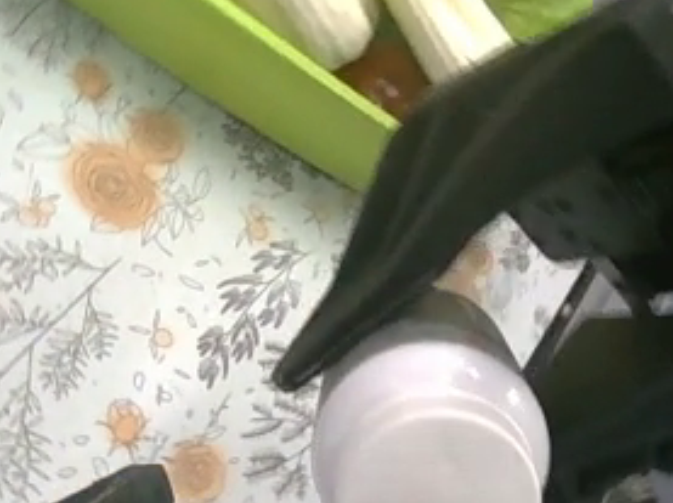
Query: So how far away from us is pixel [142, 280] in this picture in millimeters? No need to be exact.
Result: 456
Query: Using depth, how far is pixel [81, 448] from pixel [584, 100] in millimeters? No need to be exact.
Result: 292
Query: Let me know the depth of pixel [81, 448]. (Unit: millimeters) No need to be exact.
Result: 403
Query: depth of pixel [404, 492]
(Unit: millimeters) No need to be exact.
Result: 174
Query: How far from the camera would you say pixel [406, 154] is in millimeters? No need to be exact.
Result: 246
Query: Find the depth of pixel [334, 236]. (Unit: millimeters) No need to be exact.
Result: 543
Query: Who's closer to the camera, pixel [584, 100] or pixel [171, 32]?
Result: pixel [584, 100]
Query: Taking depth into account, what's the distance between pixel [142, 280] and pixel [404, 492] in millimeters? No need to be exact.
Result: 302
